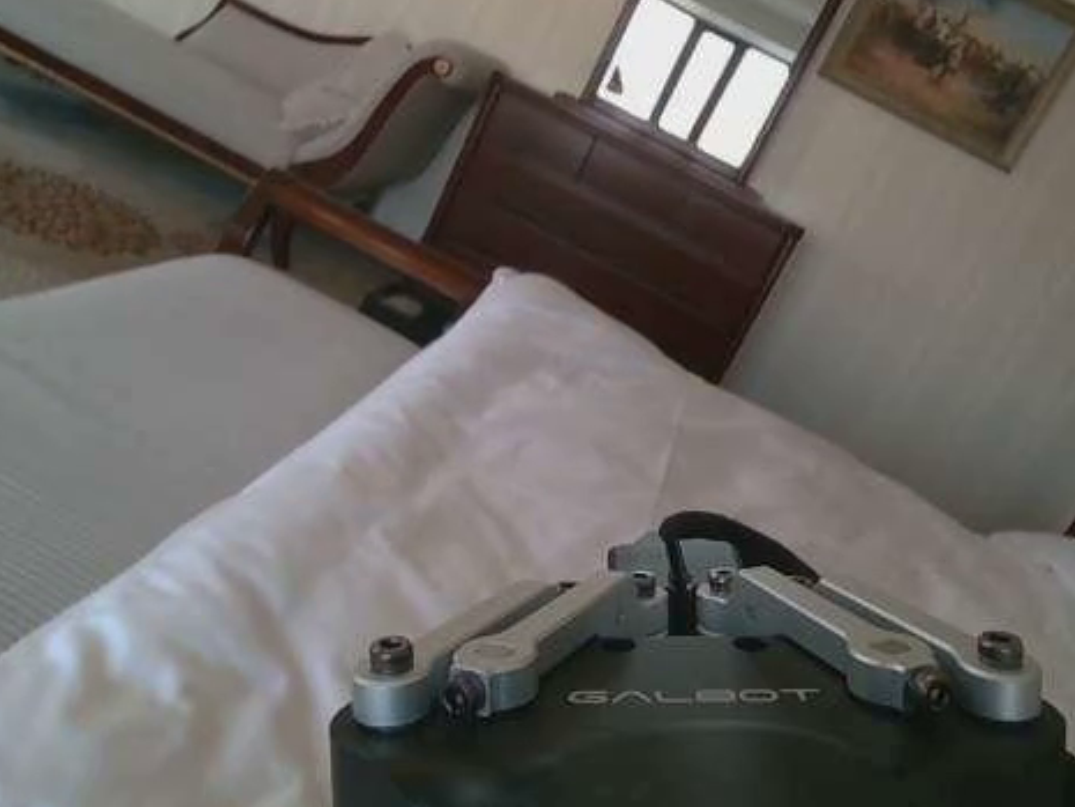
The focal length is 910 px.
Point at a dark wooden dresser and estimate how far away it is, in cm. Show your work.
Pixel: (553, 193)
Endpoints: (464, 152), (763, 298)
Size in pixels = sqrt((763 - 464)**2 + (298 - 152)**2) = 333 px
True size ~ 109.1 cm
Depth = focal length * true size / size in pixels = 910 * 109.1 / 333 = 298.1 cm
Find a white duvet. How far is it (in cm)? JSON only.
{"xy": [137, 748], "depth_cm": 41.3}
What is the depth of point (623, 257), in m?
3.003
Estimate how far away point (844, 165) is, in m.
3.310
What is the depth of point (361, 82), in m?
2.903
